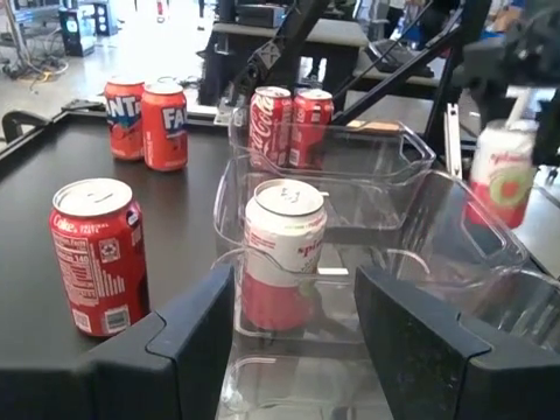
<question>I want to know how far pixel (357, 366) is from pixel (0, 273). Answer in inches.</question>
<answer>about 14.0in</answer>
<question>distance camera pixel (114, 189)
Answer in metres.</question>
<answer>about 0.288m</answer>
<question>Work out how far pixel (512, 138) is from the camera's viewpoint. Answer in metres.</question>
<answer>about 0.419m</answer>
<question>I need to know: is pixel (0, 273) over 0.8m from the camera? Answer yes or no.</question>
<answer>no</answer>
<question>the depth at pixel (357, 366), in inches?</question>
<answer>about 12.6in</answer>
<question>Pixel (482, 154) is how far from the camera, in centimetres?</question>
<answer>about 44.5cm</answer>
